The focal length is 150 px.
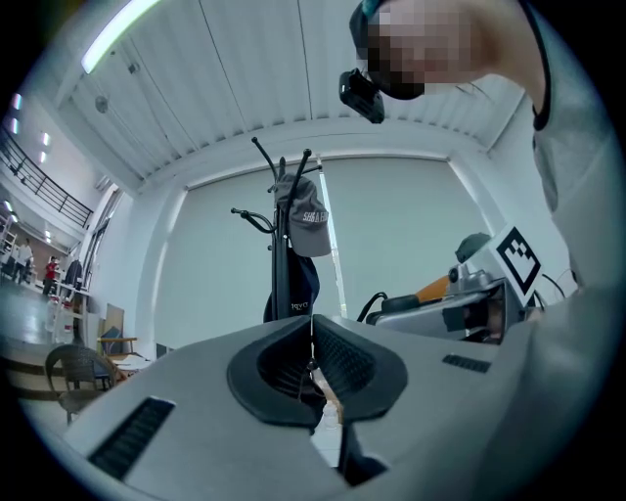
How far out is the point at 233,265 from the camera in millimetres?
1086

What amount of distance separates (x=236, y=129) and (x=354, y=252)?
1.823 metres

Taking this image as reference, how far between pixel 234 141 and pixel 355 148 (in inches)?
52.47

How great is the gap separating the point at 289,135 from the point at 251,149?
42.0 centimetres

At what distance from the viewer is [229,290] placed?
1.014m

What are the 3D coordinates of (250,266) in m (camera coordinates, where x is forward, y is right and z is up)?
(1.071, -0.466, -0.137)

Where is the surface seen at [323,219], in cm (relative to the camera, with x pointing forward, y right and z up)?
(39.9, 3.0, 7.9)

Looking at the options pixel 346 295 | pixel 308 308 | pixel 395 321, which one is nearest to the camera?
pixel 395 321

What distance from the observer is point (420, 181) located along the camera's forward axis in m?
1.252

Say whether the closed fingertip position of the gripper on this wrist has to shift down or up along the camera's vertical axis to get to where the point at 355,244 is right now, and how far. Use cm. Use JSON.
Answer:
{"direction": "up", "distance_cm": 8.7}

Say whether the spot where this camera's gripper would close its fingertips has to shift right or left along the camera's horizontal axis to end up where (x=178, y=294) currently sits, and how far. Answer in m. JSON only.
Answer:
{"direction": "left", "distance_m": 1.206}

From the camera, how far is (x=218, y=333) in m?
0.895

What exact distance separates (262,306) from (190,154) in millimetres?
2086

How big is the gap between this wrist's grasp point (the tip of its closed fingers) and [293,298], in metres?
0.311

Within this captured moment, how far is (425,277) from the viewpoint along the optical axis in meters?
0.922

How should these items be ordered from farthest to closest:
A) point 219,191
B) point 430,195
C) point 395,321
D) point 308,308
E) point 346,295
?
1. point 219,191
2. point 430,195
3. point 346,295
4. point 308,308
5. point 395,321

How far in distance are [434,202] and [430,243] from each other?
0.482m

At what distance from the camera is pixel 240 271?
106.3cm

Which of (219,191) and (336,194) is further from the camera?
(219,191)

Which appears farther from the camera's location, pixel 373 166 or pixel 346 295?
pixel 373 166

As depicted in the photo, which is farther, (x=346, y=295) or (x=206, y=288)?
(x=206, y=288)

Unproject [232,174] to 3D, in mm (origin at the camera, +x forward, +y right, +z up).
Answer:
(1469, -914, 848)

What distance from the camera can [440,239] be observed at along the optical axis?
1022 millimetres

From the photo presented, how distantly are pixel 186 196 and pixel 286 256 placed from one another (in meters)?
2.028

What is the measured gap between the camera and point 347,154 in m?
1.382

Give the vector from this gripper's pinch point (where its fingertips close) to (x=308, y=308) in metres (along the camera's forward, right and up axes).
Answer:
(0.270, -0.018, -0.108)

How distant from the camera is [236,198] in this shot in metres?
1.361
